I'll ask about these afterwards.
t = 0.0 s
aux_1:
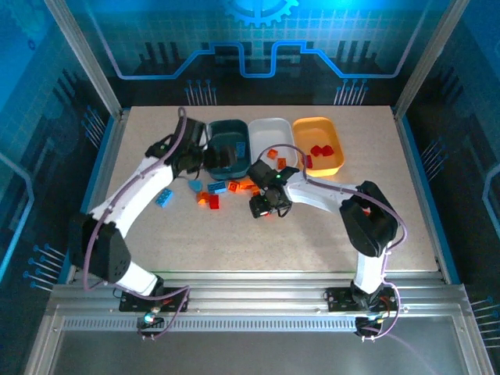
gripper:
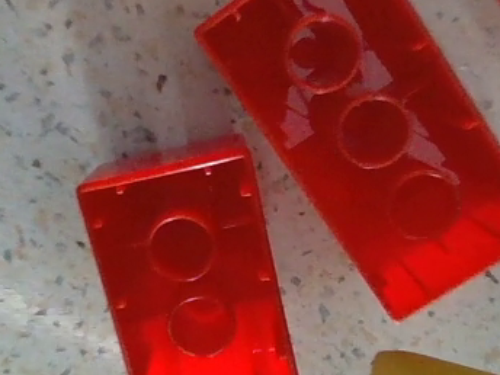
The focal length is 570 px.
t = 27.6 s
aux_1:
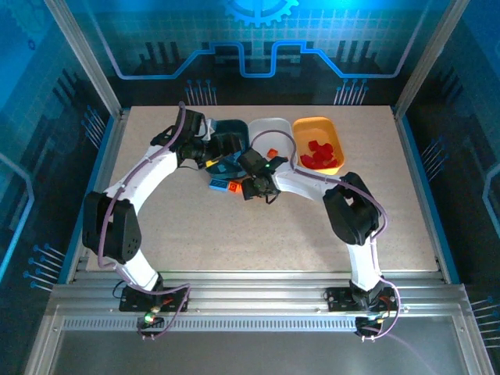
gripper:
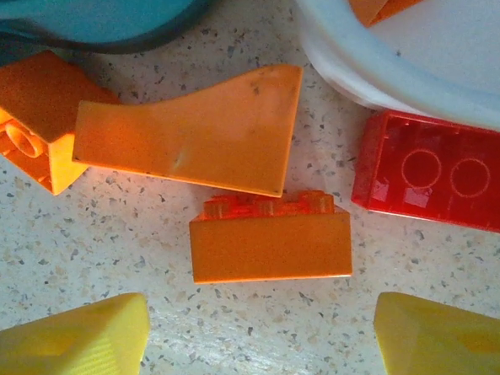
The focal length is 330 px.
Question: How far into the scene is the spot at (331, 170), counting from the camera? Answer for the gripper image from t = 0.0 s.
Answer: About 101 mm from the camera.

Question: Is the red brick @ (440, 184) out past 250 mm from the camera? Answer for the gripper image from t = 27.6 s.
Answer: no

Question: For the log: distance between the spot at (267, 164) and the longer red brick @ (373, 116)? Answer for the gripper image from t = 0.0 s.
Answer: Best guess: 30 mm.

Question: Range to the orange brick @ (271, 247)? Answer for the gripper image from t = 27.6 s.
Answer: Close to 98 mm.

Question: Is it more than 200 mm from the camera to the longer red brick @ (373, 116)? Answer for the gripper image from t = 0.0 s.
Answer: no

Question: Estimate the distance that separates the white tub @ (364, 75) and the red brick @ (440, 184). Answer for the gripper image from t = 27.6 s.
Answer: About 61 mm.

